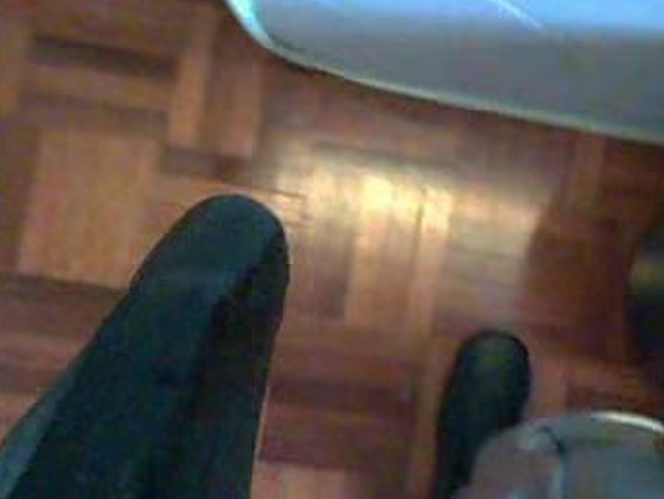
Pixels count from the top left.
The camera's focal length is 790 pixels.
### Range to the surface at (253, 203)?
Approx. 102 millimetres

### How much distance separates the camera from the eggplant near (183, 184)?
Eggplant not found

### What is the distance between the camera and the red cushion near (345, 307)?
No red cushion visible

